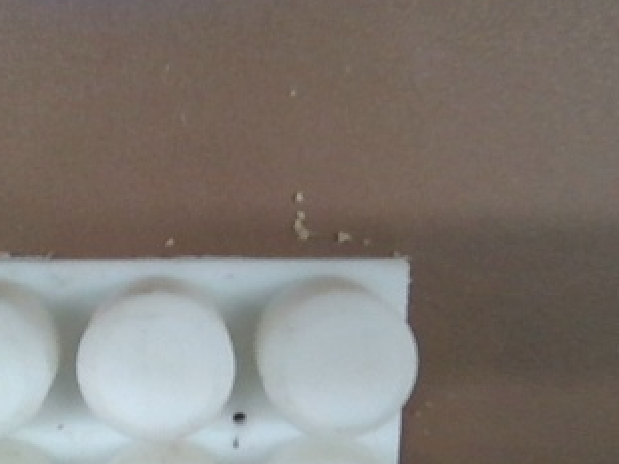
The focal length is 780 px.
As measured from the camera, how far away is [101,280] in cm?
14.3

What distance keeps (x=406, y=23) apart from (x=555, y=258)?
5.4cm

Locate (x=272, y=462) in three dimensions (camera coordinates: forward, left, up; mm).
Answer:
(149, 7, -45)

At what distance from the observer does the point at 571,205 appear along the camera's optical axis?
0.16 m

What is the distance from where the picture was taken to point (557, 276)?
0.16 meters

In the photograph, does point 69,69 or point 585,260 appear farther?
point 585,260

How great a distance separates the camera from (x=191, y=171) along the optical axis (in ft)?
0.48

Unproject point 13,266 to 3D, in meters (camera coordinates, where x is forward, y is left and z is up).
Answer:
(0.140, 0.055, -0.006)

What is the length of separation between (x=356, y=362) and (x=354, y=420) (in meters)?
0.01

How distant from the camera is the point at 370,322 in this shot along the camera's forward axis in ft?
0.45

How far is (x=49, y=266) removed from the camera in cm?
14.1

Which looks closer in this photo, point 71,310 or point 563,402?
point 71,310

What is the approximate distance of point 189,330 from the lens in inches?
5.10

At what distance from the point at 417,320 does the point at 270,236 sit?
0.03m

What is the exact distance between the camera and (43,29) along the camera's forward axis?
14.0cm

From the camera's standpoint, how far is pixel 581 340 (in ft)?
0.54

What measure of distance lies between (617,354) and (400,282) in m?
0.05

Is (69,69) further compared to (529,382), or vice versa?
(529,382)

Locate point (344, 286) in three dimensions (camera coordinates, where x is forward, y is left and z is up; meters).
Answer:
(0.139, -0.006, -0.010)

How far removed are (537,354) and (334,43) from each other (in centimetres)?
7.4

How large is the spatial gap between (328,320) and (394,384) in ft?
0.05
